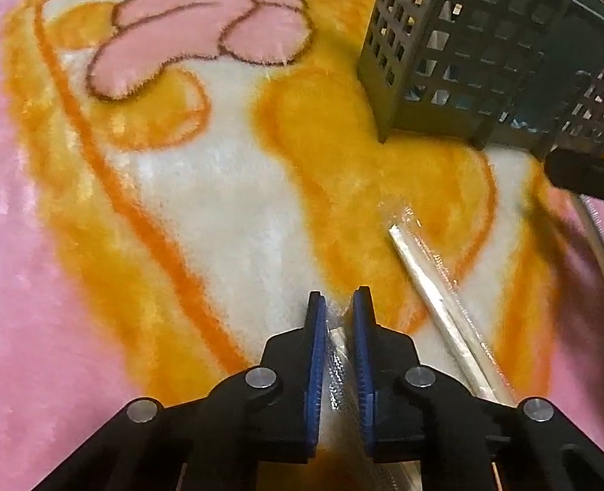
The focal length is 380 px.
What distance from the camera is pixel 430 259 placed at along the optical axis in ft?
0.466

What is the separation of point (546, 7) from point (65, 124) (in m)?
0.223

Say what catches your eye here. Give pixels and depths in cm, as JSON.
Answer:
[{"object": "grey-green lattice utensil caddy", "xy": [507, 32], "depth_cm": 12.8}]

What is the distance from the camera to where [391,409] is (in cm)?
7.3

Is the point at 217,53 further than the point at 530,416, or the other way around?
the point at 217,53

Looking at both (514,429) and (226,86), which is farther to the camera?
(226,86)

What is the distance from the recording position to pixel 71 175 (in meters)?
0.134

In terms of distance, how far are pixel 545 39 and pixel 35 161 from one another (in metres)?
0.234

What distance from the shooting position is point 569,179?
135 mm

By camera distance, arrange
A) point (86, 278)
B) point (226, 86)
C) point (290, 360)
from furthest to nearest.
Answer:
1. point (226, 86)
2. point (86, 278)
3. point (290, 360)

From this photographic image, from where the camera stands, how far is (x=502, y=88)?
0.156m

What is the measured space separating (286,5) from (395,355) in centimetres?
25.1

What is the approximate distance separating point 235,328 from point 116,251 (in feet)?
0.163

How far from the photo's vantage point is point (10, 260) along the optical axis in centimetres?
11.1

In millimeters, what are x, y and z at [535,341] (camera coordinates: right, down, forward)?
(94, 41, 132)

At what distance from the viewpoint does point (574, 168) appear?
0.131m

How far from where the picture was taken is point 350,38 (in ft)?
0.739

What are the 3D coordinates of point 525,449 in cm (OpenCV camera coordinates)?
(4.1, 4.1, 5.6)
